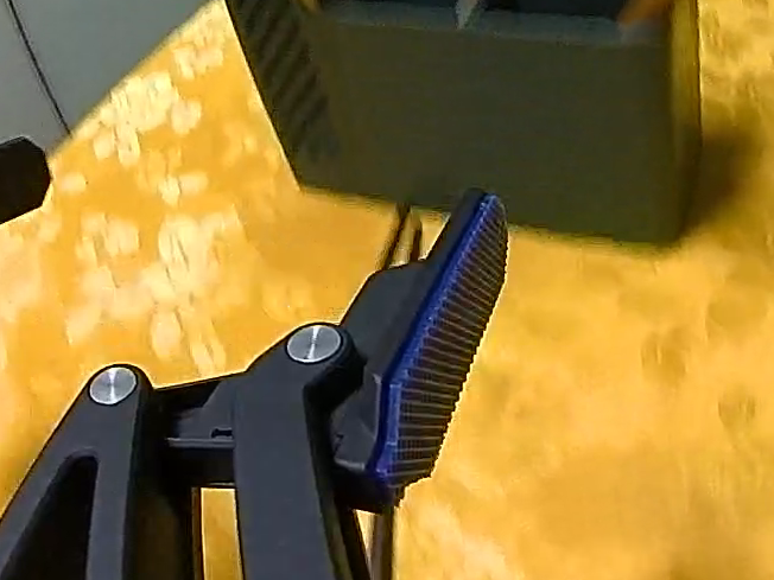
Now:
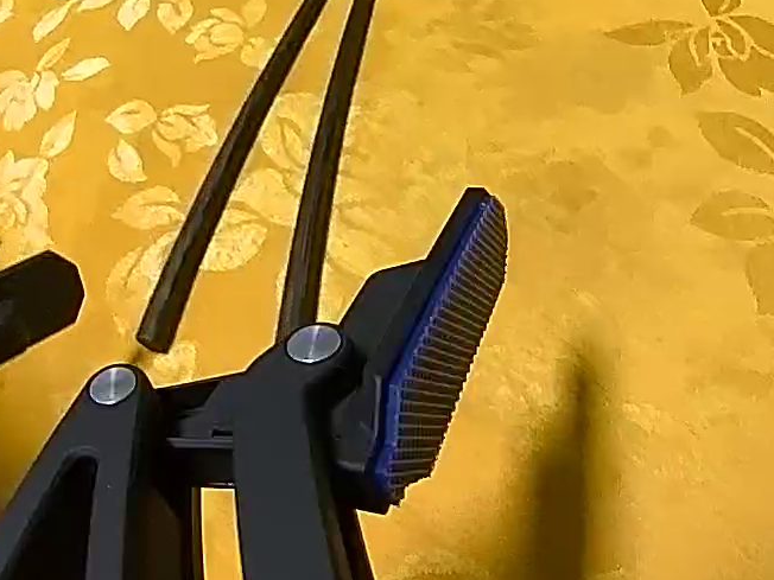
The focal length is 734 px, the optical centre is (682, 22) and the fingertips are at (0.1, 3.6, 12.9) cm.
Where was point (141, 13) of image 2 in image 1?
[174, 343]
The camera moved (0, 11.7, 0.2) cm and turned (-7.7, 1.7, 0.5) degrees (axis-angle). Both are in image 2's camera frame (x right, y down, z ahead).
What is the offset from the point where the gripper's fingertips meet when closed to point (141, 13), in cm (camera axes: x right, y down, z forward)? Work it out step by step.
Same point in image 1: (174, 343)
Lens distortion: too large to triangulate
Depth ≈ 25.4 cm
Right of the camera ≈ -23.4 cm
Down from the camera ≈ -0.4 cm
Offset = (right, down, depth) - fingertips = (-23.4, -0.4, 25.4) - (0.1, 3.6, 12.9) = (-23.5, -4.0, 12.5) cm
Between the fingers? no
